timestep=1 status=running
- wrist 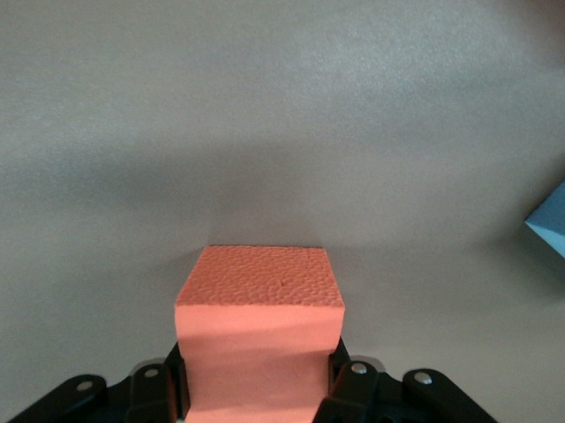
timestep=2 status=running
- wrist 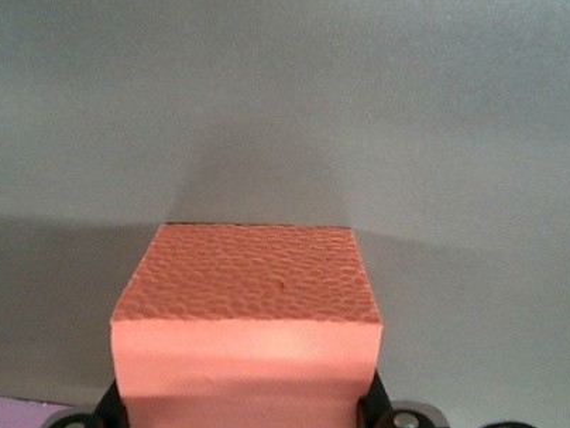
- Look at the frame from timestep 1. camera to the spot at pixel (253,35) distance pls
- About 5.8 inches
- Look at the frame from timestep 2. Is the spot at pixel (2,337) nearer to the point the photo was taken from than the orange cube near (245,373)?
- No
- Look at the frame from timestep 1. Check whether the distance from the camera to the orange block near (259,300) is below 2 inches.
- No
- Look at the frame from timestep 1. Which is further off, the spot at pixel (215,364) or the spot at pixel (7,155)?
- The spot at pixel (7,155)
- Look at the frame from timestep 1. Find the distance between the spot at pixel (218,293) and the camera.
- About 5.0 inches
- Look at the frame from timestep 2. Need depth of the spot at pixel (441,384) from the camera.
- About 7.9 inches
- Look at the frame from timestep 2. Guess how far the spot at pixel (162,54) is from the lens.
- About 6.0 inches
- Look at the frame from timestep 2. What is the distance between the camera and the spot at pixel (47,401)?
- About 8.0 inches
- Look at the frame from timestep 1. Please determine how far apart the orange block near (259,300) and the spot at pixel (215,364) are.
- About 1.2 inches
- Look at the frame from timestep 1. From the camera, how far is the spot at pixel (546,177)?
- About 6.7 inches
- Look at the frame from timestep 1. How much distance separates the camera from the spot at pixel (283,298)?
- About 4.9 inches
